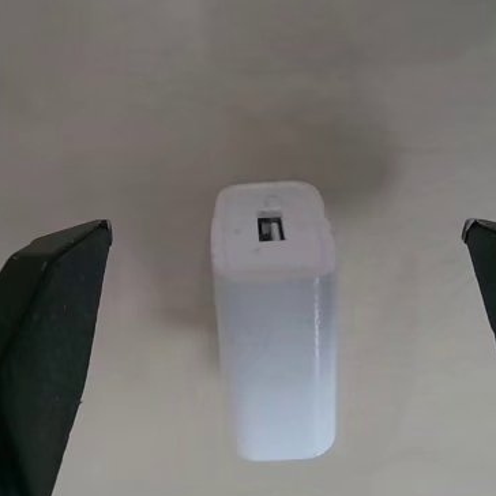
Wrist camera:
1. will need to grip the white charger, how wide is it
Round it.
About 2 cm
